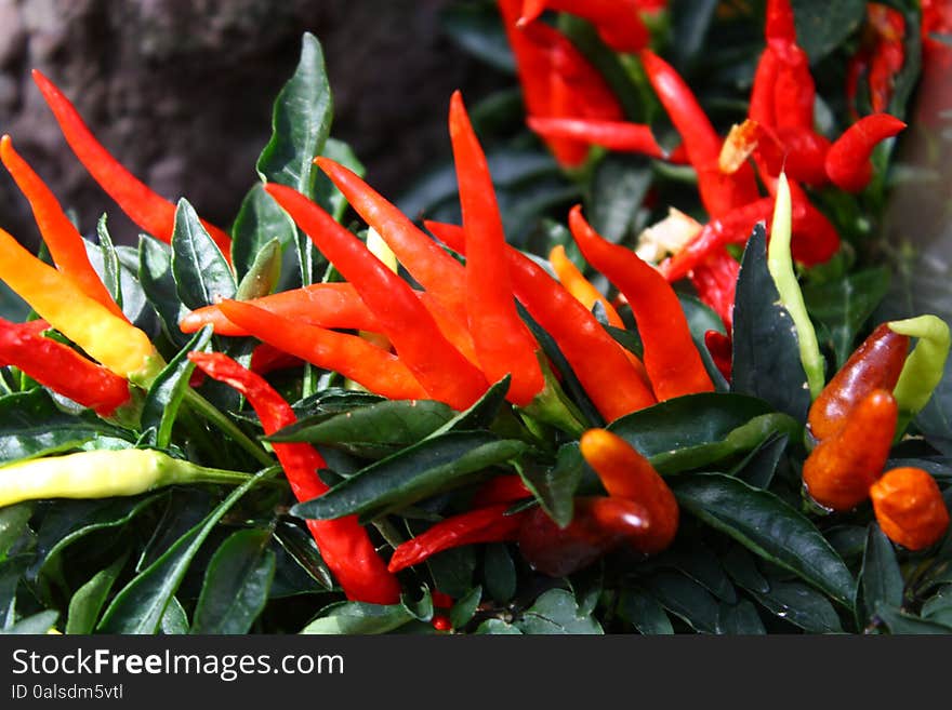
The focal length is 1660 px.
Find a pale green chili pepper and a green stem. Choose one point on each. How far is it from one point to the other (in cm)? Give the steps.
Pale green chili pepper: at (793, 287), depth ≈ 29.0 cm
Green stem: at (226, 426), depth ≈ 29.2 cm
Gap in the image plane ≈ 10.2 cm
Depth gap = 29.2 - 29.0 = 0.2 cm
Straight-line distance = sqrt(gap in the image plane^2 + depth gap^2) = sqrt(10.2^2 + 0.2^2) = 10.2 cm
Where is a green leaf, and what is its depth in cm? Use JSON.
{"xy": [412, 474], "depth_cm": 26.7}
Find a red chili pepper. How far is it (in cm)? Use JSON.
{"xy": [490, 270], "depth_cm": 27.3}
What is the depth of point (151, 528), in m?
0.298
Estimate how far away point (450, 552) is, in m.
0.288
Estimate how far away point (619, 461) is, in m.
0.262
